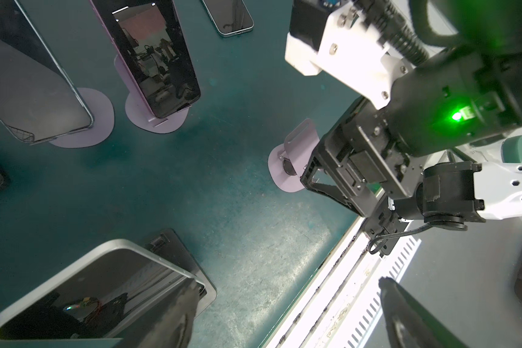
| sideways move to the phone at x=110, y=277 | left: 12 centimetres |
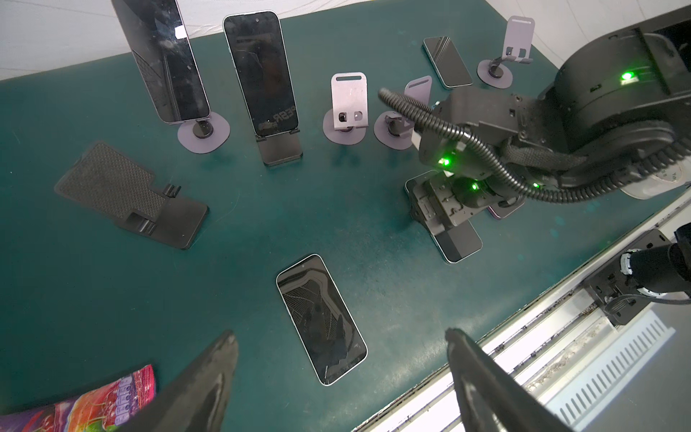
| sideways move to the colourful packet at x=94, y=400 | left: 27 centimetres |
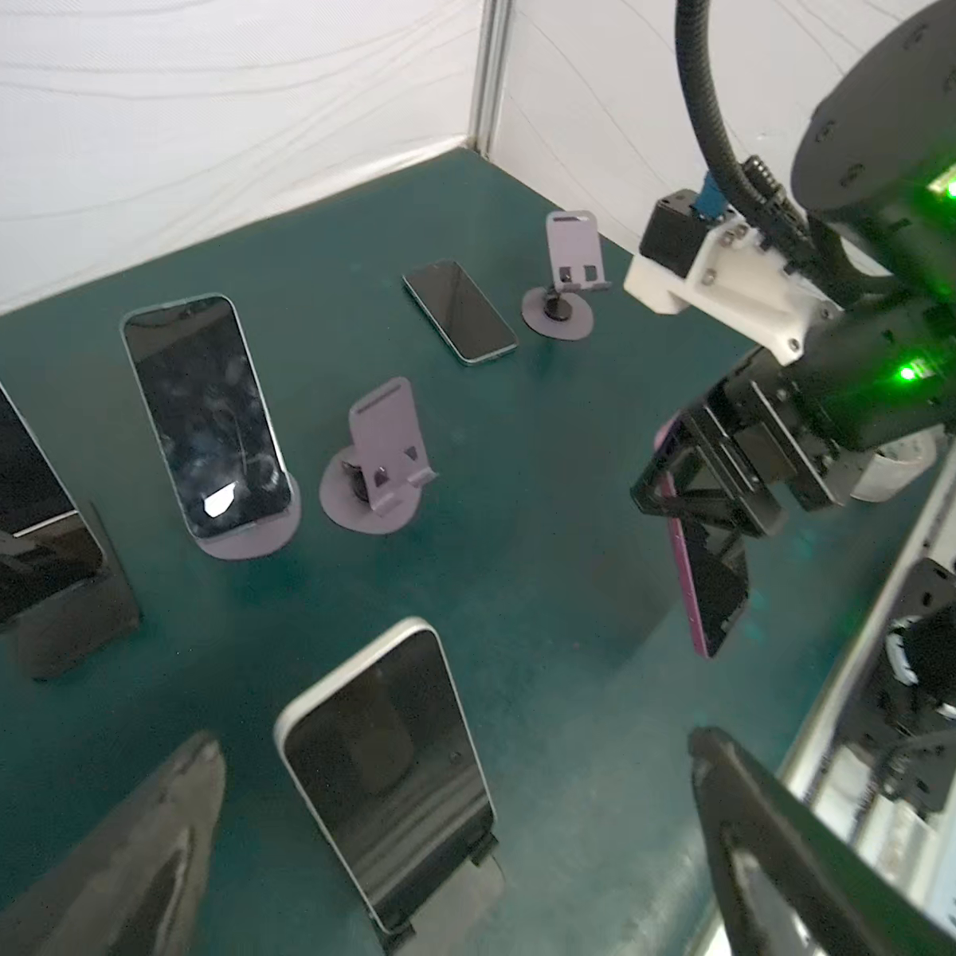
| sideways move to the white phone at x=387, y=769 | left: 3 centimetres |
